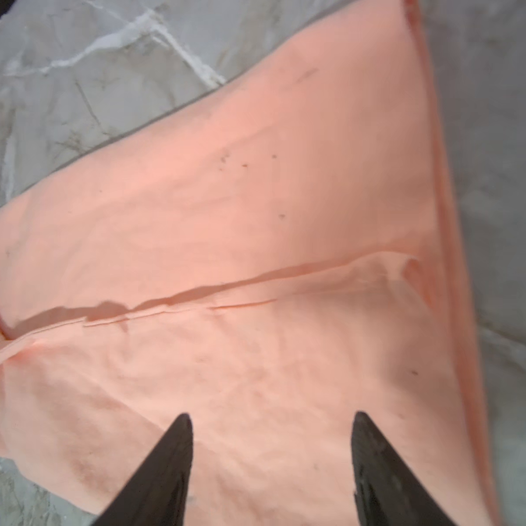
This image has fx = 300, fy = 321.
finger alignment to the cloth at [227, 272]:
0.02 metres left / 0.02 metres up
forward TCP travel left to the cloth at [227, 272]:
0.07 metres
